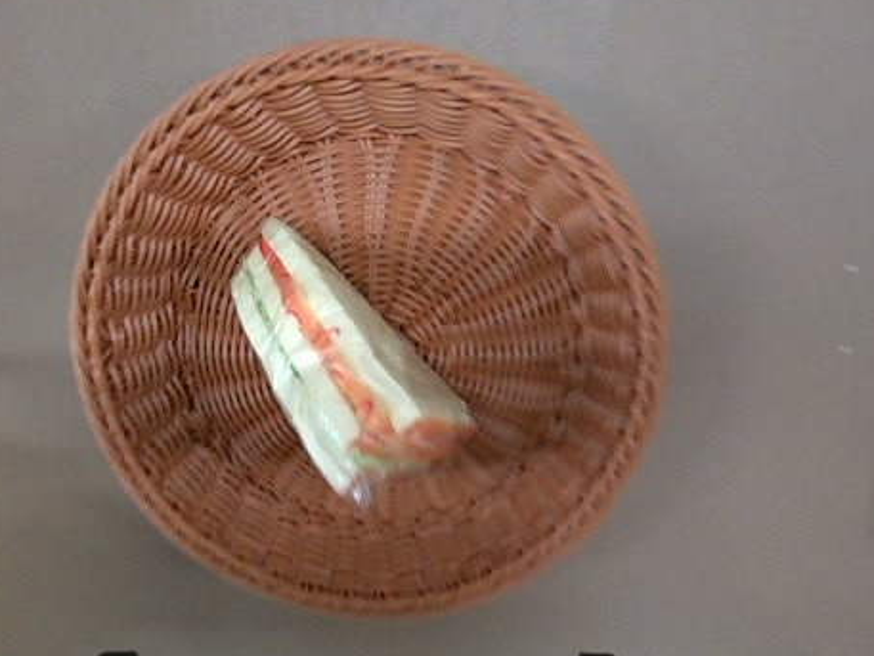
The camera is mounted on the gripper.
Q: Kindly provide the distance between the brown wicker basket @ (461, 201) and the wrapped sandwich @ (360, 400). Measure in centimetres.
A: 13.4 cm.
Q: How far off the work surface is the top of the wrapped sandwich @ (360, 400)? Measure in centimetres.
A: 13.2 cm.
